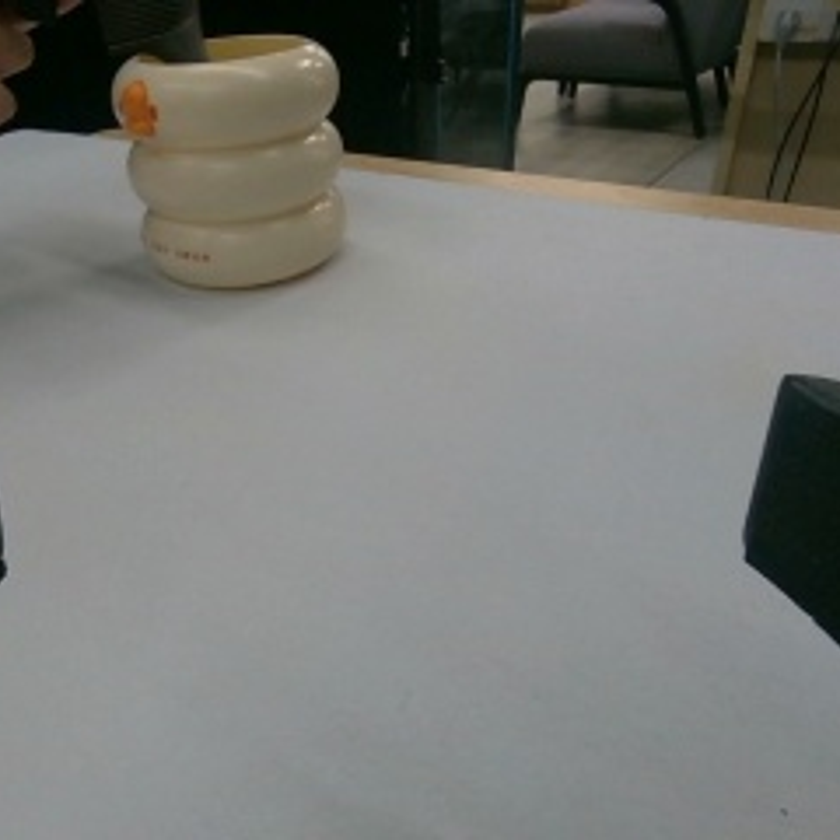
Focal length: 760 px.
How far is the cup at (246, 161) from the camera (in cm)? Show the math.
Real size ≈ 9.7 cm
Edges: (127, 167), (340, 157)
Size in the image = sqrt((340 - 127)^2 + (167 - 157)^2) = 213 px
Distance from the camera = focal length * real size / size in the image = 760 * 9.7 / 213 = 34.6 cm
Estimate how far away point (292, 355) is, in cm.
30.8
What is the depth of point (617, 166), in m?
2.814
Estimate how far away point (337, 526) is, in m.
0.218
